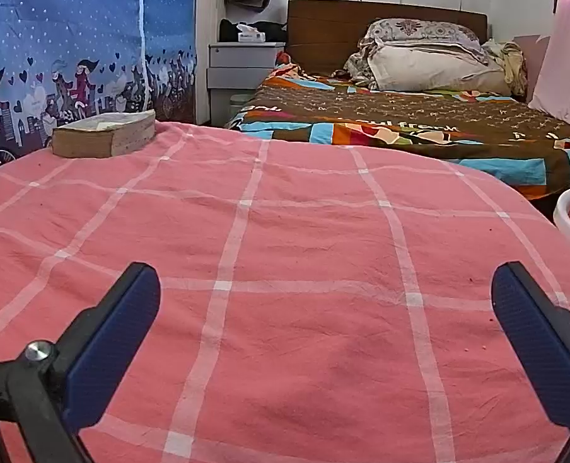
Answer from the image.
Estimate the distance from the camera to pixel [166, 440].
0.123 m.
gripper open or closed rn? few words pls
open, jaws wide apart
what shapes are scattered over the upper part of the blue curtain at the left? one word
hearts
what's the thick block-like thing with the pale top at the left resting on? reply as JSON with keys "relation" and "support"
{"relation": "on", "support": "pink cloth"}
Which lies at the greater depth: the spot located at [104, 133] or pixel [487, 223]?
Probably the spot located at [104, 133].
